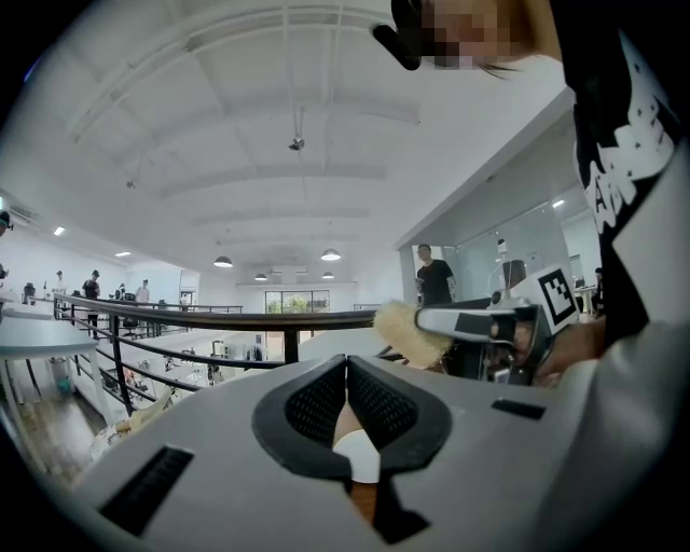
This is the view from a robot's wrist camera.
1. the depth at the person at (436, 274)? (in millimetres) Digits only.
2031
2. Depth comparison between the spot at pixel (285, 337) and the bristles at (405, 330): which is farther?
spot at pixel (285, 337)
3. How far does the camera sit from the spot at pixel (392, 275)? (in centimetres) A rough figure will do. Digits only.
377
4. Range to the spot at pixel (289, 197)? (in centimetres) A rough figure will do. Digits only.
362
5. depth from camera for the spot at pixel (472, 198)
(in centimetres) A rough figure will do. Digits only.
226
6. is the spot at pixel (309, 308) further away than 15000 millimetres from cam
No.
